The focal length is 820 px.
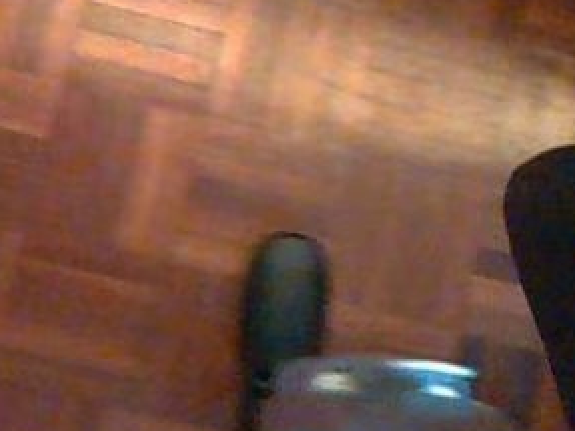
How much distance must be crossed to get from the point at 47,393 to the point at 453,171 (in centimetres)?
38.3

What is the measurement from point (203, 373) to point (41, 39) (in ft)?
1.018

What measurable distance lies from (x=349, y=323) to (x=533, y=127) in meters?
0.229

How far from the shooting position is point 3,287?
65.8 centimetres

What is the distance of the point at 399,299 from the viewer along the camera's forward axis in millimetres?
697

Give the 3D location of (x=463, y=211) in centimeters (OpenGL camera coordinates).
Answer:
(14.5, 0.4, -70.3)

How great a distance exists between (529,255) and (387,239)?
59.7 cm

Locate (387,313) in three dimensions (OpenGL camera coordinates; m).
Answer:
(0.080, -0.079, -0.695)

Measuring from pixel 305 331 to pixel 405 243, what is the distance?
118 mm

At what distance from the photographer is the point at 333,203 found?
69.2 cm

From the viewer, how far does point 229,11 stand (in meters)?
0.681

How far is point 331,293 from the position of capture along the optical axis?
0.695 metres

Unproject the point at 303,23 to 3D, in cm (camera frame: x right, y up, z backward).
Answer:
(1.3, 16.3, -68.8)

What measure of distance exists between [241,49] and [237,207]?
0.134 metres

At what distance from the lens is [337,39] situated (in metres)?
0.692

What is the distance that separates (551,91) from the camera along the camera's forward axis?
2.347ft

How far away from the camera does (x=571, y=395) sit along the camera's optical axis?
9.5 centimetres

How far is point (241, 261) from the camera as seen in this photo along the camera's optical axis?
0.685 m
